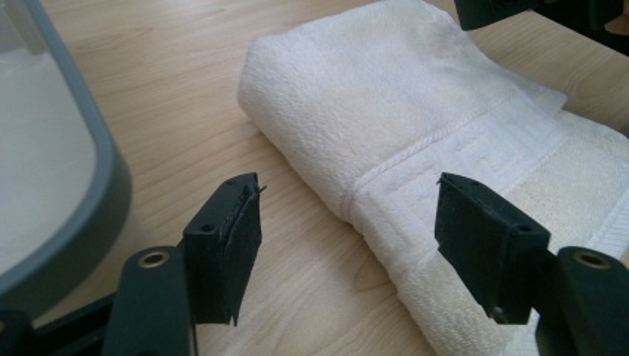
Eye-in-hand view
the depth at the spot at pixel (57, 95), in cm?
Approximately 21.9 centimeters
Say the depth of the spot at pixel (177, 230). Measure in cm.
Approximately 17.3 centimeters
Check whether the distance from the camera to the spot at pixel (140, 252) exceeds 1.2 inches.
Yes
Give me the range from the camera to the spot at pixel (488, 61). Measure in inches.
Approximately 8.9 inches
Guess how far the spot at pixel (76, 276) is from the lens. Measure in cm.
Approximately 7.8 centimeters
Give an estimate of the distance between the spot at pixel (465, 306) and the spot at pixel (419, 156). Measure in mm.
Approximately 69 millimeters
